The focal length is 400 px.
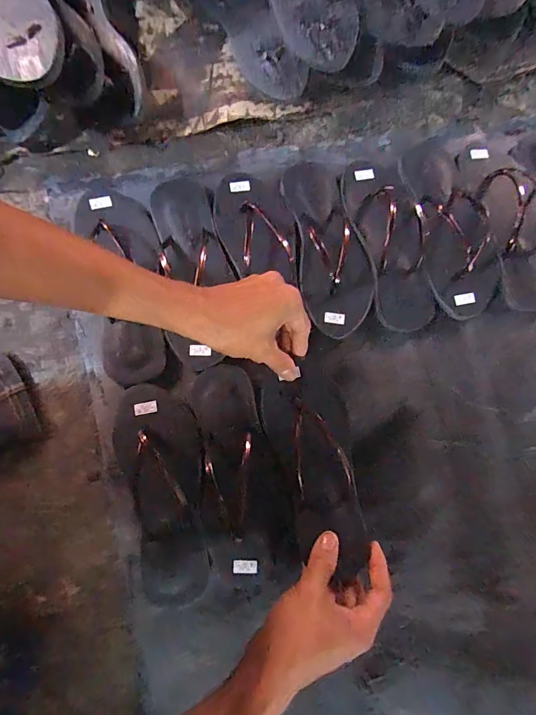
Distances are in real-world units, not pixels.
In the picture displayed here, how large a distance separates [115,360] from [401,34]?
1.846 feet

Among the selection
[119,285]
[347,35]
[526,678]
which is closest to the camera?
[119,285]

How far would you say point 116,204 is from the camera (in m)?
0.47

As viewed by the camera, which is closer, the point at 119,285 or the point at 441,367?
the point at 119,285

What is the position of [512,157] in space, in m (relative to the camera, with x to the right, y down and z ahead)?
(0.328, -0.269, 0.532)

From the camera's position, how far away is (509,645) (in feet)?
1.33

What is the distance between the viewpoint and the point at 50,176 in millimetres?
494

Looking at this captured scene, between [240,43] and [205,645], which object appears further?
[240,43]

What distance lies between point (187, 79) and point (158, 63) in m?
0.05

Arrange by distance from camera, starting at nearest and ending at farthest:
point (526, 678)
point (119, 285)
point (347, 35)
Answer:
1. point (119, 285)
2. point (526, 678)
3. point (347, 35)

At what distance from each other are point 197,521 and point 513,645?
0.35 meters

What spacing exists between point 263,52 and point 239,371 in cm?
40.8

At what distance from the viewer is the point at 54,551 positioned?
0.41 metres

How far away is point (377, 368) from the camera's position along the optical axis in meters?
0.47

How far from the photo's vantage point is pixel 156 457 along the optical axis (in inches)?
17.34

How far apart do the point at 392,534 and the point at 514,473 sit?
0.551 feet

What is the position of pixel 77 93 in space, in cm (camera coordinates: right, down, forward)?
(-23.1, -31.9, 47.9)

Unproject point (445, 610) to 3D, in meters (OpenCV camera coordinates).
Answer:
(0.187, 0.266, 0.417)

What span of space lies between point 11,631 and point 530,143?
84.6cm

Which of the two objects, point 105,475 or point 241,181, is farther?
point 241,181

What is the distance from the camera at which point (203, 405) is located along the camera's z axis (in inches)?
17.59

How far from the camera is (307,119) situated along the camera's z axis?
533mm

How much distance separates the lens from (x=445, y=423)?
469 millimetres
